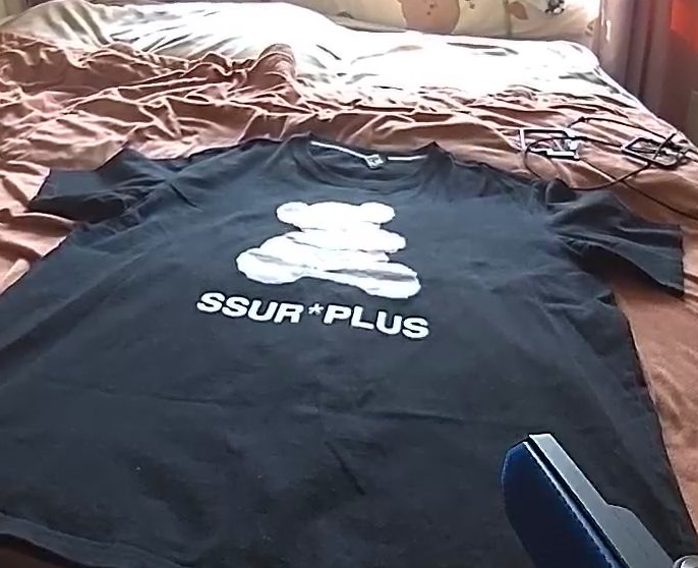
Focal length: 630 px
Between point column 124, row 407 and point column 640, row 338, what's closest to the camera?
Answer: point column 124, row 407
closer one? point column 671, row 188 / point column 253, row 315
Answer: point column 253, row 315
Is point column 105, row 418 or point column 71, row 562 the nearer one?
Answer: point column 71, row 562
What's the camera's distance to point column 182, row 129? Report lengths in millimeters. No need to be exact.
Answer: 970
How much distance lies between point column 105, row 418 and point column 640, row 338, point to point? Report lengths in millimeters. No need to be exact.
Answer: 439
